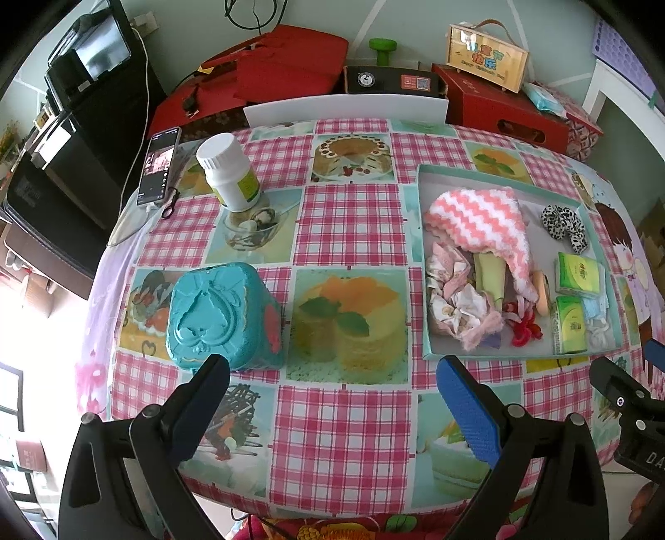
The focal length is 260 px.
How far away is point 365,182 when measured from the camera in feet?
1.031

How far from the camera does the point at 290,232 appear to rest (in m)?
0.294

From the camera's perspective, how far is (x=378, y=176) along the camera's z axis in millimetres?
316

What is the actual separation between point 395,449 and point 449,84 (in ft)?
2.222

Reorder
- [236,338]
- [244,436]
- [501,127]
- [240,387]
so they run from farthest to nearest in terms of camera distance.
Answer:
[501,127] > [240,387] > [244,436] > [236,338]

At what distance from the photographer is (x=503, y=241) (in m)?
0.184

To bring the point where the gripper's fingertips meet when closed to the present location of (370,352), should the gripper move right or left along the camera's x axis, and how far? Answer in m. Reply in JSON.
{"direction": "right", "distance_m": 0.036}

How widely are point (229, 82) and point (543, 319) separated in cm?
71.0

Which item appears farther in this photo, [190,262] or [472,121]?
[472,121]

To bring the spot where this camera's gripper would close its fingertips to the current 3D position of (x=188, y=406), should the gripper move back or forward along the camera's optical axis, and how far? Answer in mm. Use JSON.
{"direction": "back", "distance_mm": 61}

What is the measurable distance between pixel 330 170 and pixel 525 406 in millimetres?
375

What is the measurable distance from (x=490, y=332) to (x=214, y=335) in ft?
0.674

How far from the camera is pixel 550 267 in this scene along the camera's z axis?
23.2cm

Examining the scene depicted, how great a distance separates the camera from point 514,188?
0.267 meters

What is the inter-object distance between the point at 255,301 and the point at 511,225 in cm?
21.7

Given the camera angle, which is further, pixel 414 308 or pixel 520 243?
pixel 414 308

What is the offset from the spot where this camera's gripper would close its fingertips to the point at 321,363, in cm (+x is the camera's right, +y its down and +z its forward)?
(-0.9, 3.7, 9.8)

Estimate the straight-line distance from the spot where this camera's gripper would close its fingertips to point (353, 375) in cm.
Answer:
10.3

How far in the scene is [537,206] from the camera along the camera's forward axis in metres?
0.271

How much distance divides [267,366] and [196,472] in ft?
0.505

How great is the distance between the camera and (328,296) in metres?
0.254

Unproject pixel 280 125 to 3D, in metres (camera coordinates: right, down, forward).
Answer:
(-0.093, -0.292, 0.393)

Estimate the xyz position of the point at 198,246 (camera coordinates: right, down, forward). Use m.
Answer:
(-0.175, -0.052, 0.302)

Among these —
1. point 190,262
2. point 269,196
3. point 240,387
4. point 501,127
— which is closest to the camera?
point 240,387

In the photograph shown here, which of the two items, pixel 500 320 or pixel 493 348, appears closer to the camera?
pixel 500 320

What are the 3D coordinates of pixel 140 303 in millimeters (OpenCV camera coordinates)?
(-255, 24, 272)

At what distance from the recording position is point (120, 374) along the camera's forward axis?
0.771 feet
